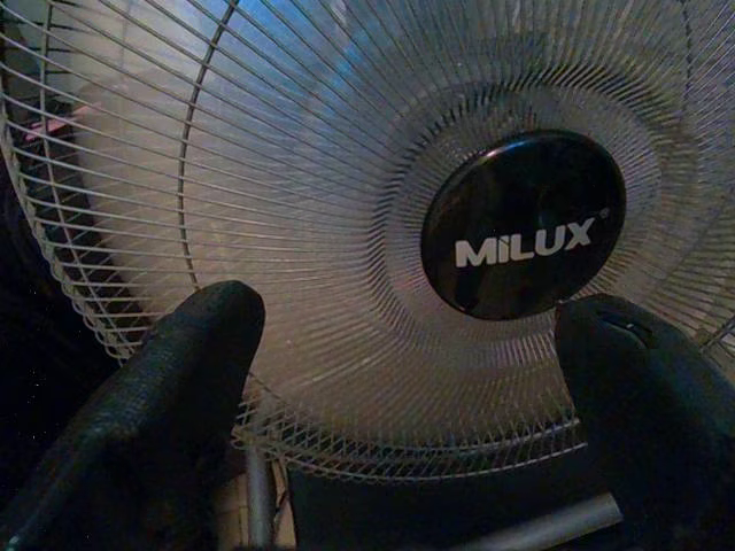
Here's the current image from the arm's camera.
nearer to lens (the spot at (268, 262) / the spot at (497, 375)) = the spot at (268, 262)
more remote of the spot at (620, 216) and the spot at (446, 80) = the spot at (620, 216)
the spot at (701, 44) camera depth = 164 mm
